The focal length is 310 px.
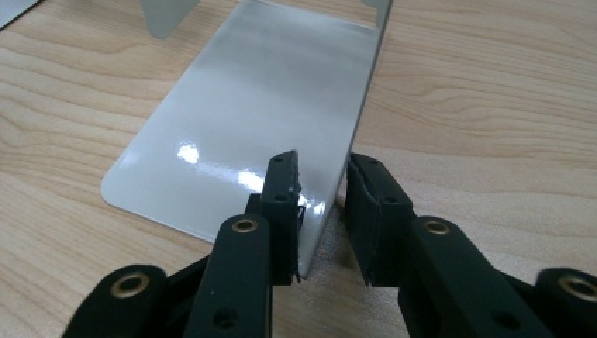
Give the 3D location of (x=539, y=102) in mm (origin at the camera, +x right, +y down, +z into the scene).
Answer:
(112, -31, 141)

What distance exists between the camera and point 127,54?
155 millimetres

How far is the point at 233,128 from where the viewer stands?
130 millimetres

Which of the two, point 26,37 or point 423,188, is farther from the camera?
point 26,37

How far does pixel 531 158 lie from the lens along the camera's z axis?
0.12 meters

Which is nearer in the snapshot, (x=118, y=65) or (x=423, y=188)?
(x=423, y=188)

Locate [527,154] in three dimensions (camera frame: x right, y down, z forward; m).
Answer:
(0.095, -0.006, 0.126)

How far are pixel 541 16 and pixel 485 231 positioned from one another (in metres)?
0.15

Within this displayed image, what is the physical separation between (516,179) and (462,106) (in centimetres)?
3.9

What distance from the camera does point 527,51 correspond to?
0.16 m

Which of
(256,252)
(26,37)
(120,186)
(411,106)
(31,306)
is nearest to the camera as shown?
(256,252)

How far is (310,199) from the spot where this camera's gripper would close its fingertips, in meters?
0.007

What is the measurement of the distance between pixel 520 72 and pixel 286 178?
0.14m

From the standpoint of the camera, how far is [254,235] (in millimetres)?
62

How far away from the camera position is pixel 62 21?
16.9cm

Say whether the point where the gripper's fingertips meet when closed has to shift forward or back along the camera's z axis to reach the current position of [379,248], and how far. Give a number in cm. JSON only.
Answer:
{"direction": "back", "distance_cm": 3.9}

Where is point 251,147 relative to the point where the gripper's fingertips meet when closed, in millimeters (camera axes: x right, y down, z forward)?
(-28, -15, 13)

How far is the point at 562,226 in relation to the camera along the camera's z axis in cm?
11.0

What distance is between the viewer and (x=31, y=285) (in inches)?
3.88

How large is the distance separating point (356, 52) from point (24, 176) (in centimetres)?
15.5

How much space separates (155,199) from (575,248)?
151 millimetres

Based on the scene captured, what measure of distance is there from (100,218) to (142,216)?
15 mm

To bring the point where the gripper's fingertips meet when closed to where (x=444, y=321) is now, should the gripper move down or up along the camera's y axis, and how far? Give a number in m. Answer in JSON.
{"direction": "down", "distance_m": 0.019}

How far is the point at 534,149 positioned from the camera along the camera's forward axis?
127 mm

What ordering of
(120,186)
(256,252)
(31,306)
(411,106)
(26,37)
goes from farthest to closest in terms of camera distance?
(26,37)
(411,106)
(120,186)
(31,306)
(256,252)

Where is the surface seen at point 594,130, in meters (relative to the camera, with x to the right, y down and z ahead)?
(0.130, -0.017, 0.133)

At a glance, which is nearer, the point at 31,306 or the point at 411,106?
the point at 31,306
